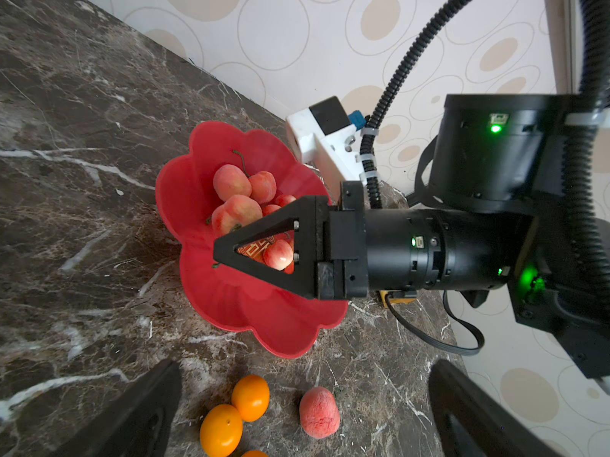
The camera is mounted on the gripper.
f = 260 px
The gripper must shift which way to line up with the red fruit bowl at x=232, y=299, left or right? left
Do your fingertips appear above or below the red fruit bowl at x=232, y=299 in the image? below
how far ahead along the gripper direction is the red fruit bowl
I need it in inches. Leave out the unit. 5.4
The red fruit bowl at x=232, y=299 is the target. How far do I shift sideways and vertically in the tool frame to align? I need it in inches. left 2.8; down 3.5
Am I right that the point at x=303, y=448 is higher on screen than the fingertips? no
